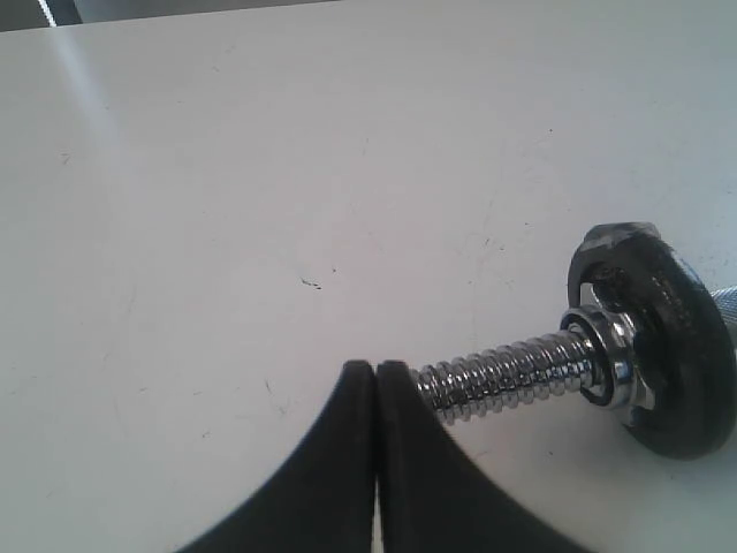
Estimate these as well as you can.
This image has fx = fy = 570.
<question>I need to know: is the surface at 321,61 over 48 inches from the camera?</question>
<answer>No.</answer>
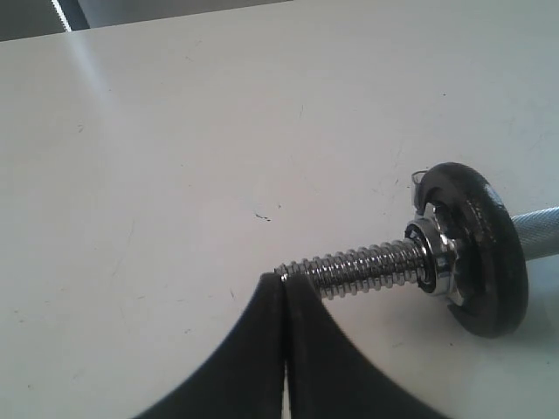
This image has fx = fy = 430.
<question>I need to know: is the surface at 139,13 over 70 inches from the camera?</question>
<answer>No.</answer>
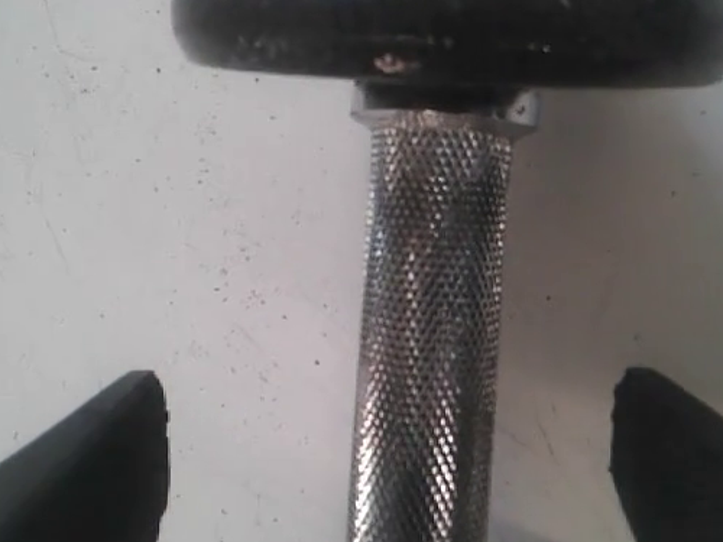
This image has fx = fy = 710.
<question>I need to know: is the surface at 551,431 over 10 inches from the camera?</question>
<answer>No.</answer>
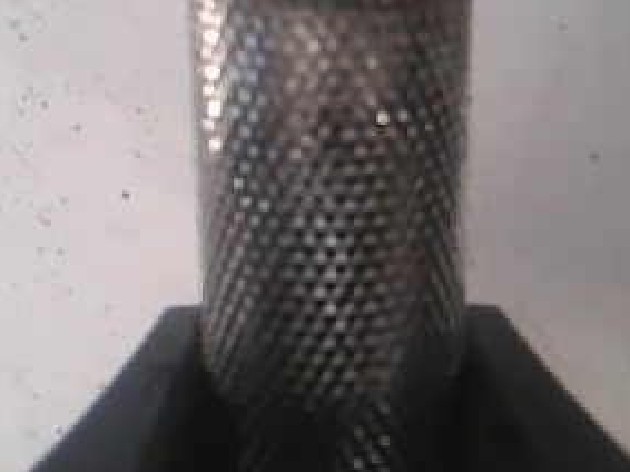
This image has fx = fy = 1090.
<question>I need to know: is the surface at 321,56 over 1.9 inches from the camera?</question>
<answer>Yes.</answer>
